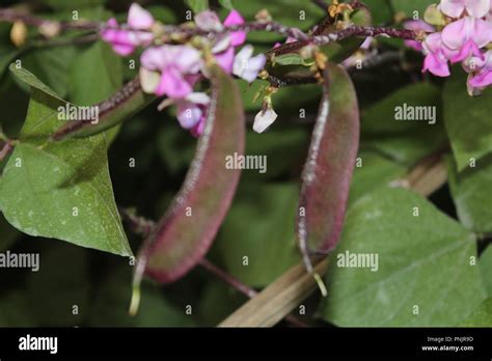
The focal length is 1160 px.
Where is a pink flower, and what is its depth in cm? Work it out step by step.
Pixel: (172, 68)
Endpoints: (147, 48), (191, 86)
Apparent size = sqrt((191 - 147)**2 + (86 - 48)**2) = 58 px
Actual size ~ 1.8 cm
Distance = focal length * actual size / apparent size = 1160 * 1.8 / 58 = 36.0 cm
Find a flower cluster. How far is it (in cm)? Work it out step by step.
Pixel: (184, 59)
Endpoints: (103, 38), (256, 76)
Apparent size = sqrt((256 - 103)**2 + (76 - 38)**2) = 158 px
Actual size ~ 5.1 cm
Distance = focal length * actual size / apparent size = 1160 * 5.1 / 158 = 37.4 cm
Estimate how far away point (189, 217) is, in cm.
35.6
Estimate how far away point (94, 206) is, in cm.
46.4
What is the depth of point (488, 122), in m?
0.537
